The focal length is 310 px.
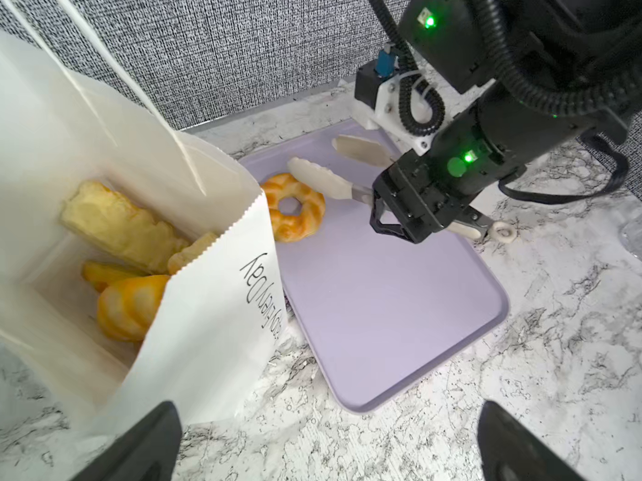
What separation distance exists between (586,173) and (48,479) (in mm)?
848

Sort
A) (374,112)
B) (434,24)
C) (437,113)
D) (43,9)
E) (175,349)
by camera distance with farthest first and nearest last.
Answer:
(43,9) → (374,112) → (437,113) → (434,24) → (175,349)

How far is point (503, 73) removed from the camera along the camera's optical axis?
167 millimetres

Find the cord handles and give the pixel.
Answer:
[132, 87]

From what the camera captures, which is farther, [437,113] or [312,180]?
[312,180]

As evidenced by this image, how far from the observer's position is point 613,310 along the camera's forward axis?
0.42 meters

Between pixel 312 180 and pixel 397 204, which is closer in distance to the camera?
pixel 397 204

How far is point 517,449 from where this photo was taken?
2.69 inches

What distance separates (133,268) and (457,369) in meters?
0.39

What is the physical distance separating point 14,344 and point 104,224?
168 mm

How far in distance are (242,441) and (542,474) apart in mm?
339

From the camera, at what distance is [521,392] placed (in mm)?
370

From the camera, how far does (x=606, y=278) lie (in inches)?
17.61

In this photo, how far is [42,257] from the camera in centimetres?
28.9

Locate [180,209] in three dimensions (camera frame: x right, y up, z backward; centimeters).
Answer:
(-12.2, 2.5, -26.6)

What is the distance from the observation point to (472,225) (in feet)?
0.90

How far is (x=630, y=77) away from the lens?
131 mm

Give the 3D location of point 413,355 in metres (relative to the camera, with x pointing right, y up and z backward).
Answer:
(0.115, -0.134, -0.378)

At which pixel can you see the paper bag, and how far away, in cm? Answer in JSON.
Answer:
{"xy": [205, 295], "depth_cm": 14.4}
